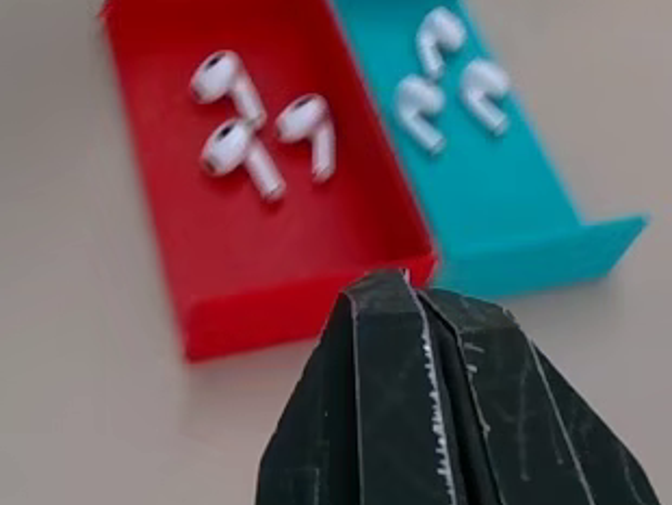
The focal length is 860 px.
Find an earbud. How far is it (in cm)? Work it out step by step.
Location: (230, 150)
Opposite edges: (208, 138), (278, 171)
Apparent size = √((278 - 208)² + (171 - 138)²) = 77 px
Actual size ≈ 2.5 cm
Distance = focal length · actual size / apparent size = 860 · 2.5 / 77 = 27.9 cm
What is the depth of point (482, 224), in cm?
29.3
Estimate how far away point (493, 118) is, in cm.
31.6
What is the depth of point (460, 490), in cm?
6.0
